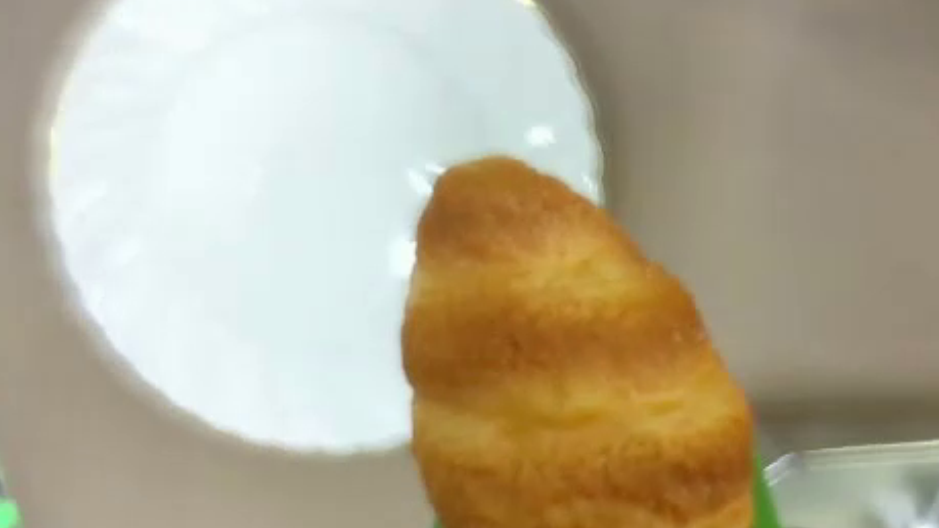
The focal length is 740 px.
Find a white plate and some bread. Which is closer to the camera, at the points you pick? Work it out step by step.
White plate: at (266, 101), depth ≈ 25.8 cm
Bread: at (586, 418), depth ≈ 9.7 cm
Comparison: 9.7 < 25.8
Closer to the camera: bread
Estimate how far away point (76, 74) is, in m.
0.232
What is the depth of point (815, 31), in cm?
28.0
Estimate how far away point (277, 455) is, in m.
0.325
